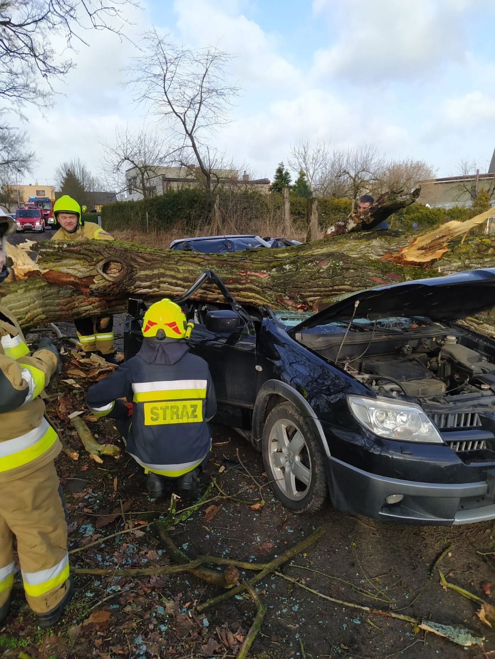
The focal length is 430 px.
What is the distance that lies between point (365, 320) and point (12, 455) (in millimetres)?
2796

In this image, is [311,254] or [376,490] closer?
[376,490]

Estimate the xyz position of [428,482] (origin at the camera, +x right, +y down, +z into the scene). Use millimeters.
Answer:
(912, 770, 2170)

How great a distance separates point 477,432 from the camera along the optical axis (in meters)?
2.34

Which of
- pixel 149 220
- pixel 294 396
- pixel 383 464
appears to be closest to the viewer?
pixel 383 464

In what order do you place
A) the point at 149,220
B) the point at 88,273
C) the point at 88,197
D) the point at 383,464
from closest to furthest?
1. the point at 383,464
2. the point at 88,273
3. the point at 149,220
4. the point at 88,197

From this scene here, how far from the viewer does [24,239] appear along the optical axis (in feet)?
14.5

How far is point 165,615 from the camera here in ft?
6.77

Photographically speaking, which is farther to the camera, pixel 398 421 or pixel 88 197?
pixel 88 197

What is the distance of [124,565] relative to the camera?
2.39 m

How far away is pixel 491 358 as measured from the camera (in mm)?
3186

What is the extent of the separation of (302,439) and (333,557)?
68 centimetres

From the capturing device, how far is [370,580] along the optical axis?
2320 mm

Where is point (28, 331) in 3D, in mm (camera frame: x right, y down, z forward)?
(-2306, 16, 4551)

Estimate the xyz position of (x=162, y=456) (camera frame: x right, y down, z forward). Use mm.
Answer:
(-542, 811, 2756)

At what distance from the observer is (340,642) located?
1.96 metres

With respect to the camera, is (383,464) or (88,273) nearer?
(383,464)

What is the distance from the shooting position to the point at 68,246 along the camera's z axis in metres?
4.36

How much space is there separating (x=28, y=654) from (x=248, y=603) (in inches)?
39.5

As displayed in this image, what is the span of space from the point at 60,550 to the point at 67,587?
0.78ft

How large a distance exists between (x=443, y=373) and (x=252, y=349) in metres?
1.42

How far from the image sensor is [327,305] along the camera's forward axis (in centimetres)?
470

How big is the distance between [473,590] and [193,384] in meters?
1.90
